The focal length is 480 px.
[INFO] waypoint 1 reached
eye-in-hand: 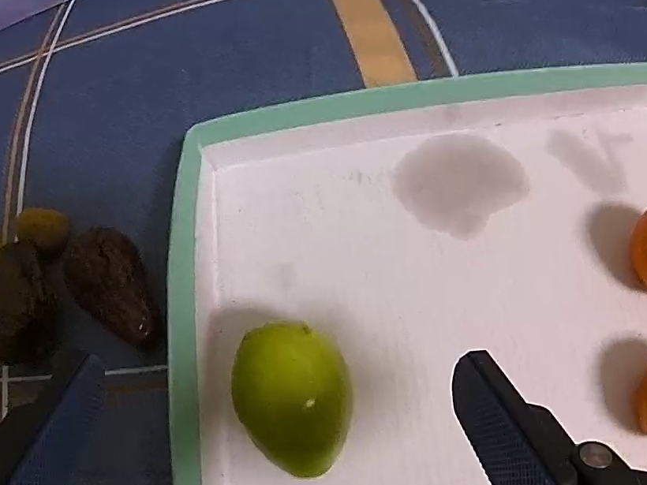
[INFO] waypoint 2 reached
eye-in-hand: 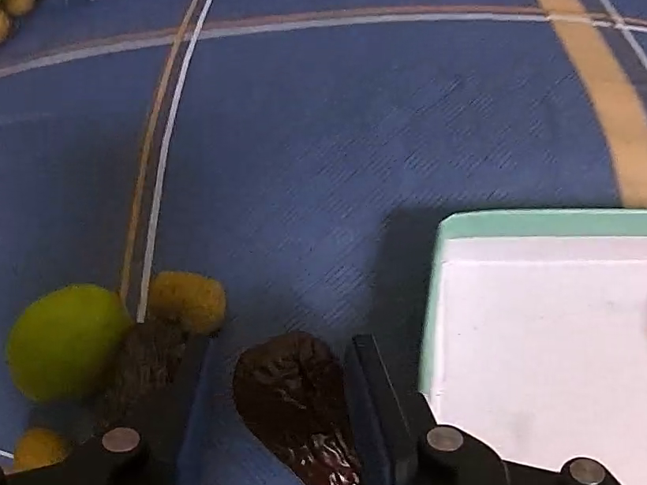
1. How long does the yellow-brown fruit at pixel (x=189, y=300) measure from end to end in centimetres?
Around 2.8cm, longest side.
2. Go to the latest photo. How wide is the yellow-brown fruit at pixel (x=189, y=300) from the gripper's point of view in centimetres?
Best guess: 1.9cm.
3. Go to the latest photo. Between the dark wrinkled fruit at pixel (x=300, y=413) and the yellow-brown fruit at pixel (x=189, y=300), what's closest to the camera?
It looks like the dark wrinkled fruit is nearer.
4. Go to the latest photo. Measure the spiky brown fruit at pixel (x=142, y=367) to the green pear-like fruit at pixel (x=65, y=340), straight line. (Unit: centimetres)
approx 3.0cm
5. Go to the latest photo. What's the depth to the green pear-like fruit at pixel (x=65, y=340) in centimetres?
The green pear-like fruit at pixel (x=65, y=340) sits about 14.9cm away.
